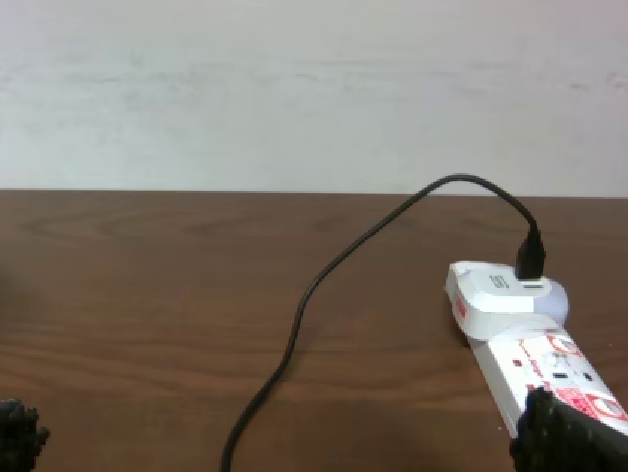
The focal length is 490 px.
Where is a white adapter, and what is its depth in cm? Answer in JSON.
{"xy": [510, 312], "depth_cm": 32.0}
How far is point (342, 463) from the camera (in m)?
0.277
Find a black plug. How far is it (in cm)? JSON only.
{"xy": [530, 260], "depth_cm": 32.6}
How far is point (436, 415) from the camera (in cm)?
30.4
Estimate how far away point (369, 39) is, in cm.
52.4
